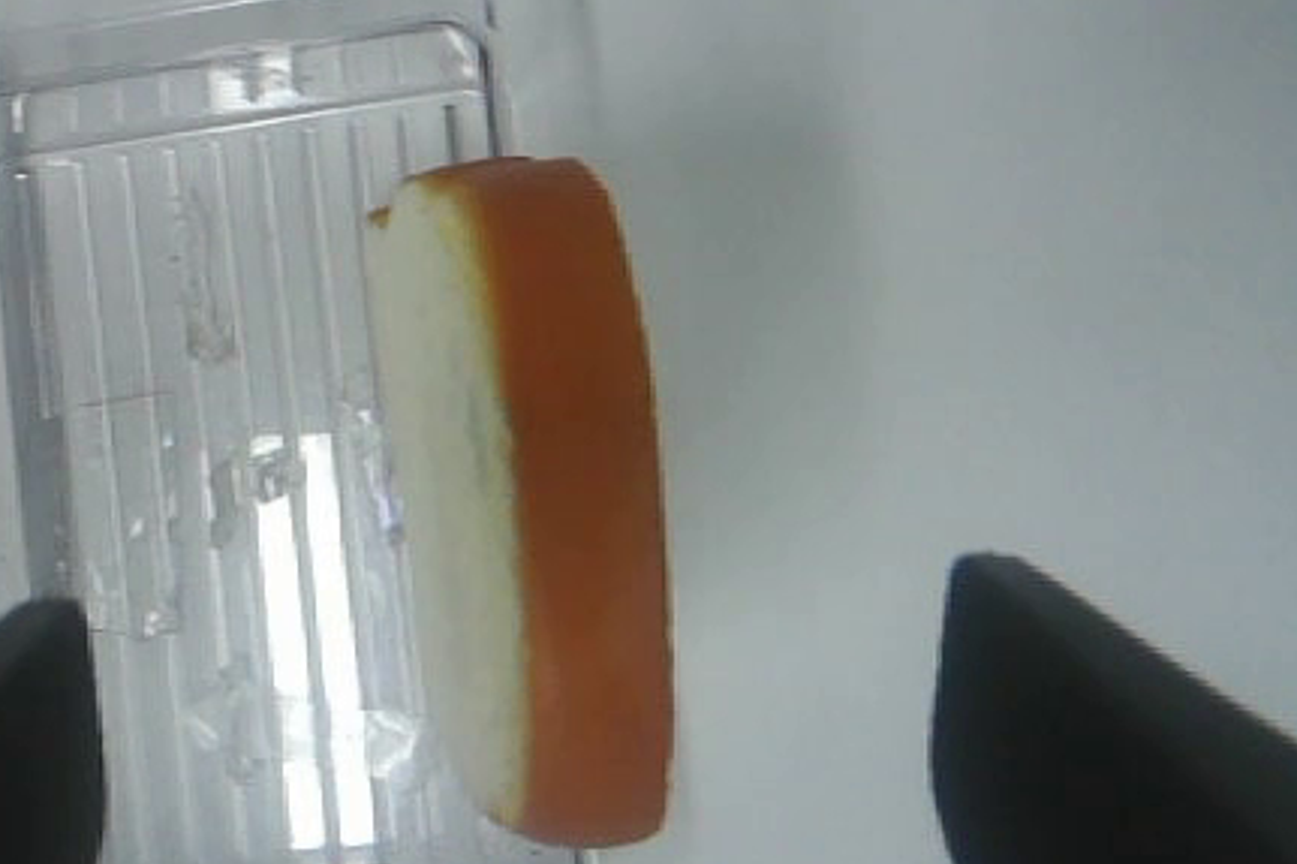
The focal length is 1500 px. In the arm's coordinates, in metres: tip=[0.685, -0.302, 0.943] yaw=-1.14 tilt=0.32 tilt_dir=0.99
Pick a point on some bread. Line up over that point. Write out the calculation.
Bread: pixel (519, 395)
Where the gripper would land: (571, 496)
Offset right in the picture ≈ -0.007 m
Offset up in the picture ≈ 0.012 m
Picture right, in the arm's axes = (cos(yaw), sin(yaw)) = (cos(-1.14), sin(-1.14)) = (0.418, -0.909)
Picture up, in the arm's axes = (-sin(yaw), cos(yaw)) = (0.909, 0.418)
Move = offset right × picture right + offset up × picture up = -0.007 × (0.418, -0.909) + 0.012 × (0.909, 0.418) = (0.008, 0.011) m
New position = tip + move = (0.685, -0.302) + (0.008, 0.011) = (0.693, -0.291) m
Length of the move = √(0.008² + 0.011²) = 0.014 m
Lined up already (within 0.02 m)? 0.014 < 0.02, so yes
